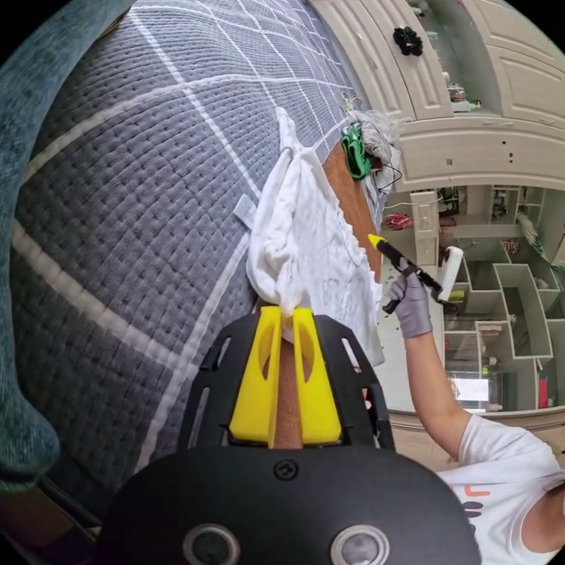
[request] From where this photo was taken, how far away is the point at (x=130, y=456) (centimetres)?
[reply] about 11.2 cm
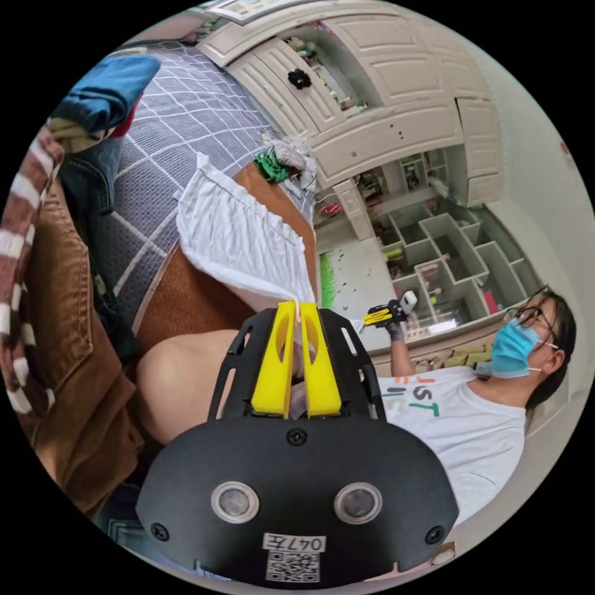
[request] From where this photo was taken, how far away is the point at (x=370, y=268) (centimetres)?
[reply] about 256.2 cm
